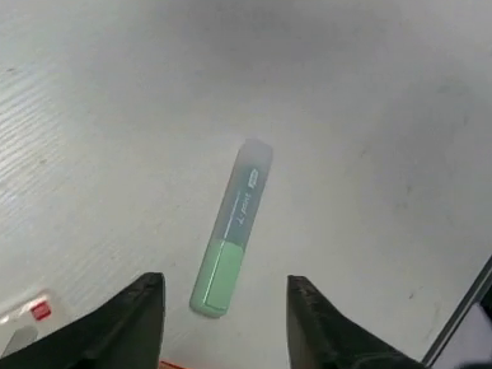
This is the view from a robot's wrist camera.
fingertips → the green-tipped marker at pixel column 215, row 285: 0.16 m.
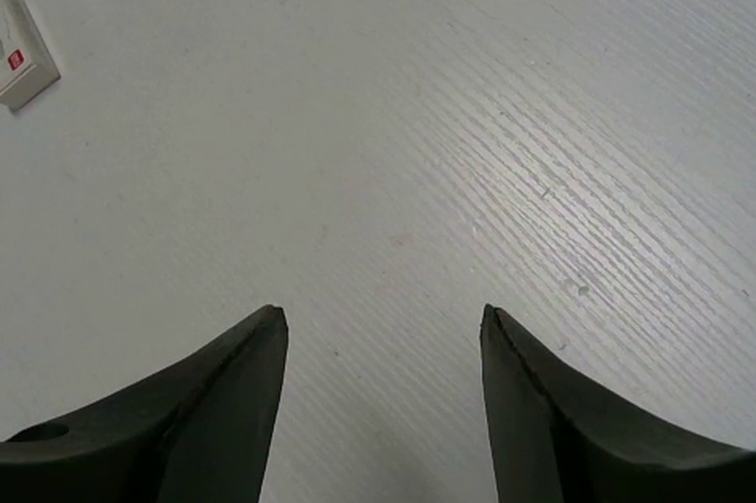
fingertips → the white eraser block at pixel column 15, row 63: 0.27 m.
